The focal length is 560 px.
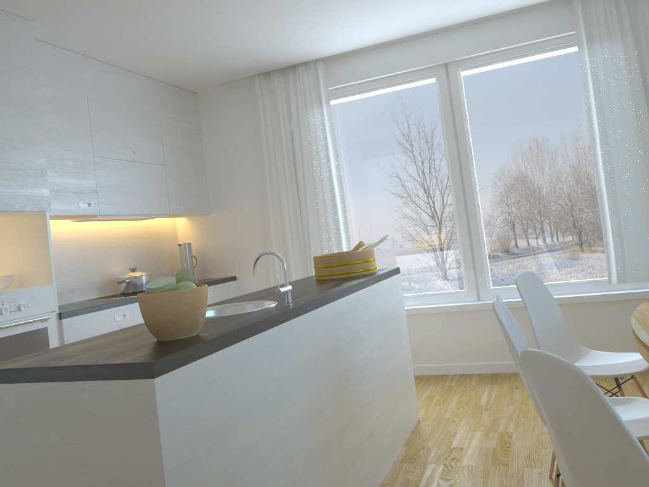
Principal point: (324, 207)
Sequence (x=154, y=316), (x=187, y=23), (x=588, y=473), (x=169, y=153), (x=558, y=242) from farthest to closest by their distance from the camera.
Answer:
1. (x=169, y=153)
2. (x=558, y=242)
3. (x=187, y=23)
4. (x=154, y=316)
5. (x=588, y=473)

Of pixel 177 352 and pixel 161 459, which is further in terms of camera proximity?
pixel 177 352

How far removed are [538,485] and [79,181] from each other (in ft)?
10.7

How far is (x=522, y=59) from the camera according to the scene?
14.2ft

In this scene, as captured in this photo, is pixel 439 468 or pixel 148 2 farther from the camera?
pixel 148 2

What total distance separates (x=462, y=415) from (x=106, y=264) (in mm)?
2906

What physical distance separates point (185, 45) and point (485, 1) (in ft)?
7.12

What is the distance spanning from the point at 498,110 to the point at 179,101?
2752 mm

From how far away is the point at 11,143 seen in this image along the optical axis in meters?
3.13

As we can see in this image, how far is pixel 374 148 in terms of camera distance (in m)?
4.77

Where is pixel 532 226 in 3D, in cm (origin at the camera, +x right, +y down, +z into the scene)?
(160, 14, 431)

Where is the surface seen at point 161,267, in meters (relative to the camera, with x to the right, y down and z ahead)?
(-1.48, 0.54, 5.11)

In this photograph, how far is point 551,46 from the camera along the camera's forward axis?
4.23 m

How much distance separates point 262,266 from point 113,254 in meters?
1.26

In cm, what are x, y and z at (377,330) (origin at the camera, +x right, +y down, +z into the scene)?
(28, 64, 294)

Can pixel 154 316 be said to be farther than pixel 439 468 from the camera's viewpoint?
No

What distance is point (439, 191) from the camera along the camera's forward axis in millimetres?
4567

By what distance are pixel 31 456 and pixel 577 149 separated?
3964 mm

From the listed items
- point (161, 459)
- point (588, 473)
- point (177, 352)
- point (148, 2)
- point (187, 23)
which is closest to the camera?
point (588, 473)

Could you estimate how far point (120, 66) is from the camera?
4.35 m

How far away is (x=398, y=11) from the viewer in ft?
13.0

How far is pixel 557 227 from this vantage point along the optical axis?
4.24m

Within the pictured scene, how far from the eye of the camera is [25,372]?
1455 millimetres
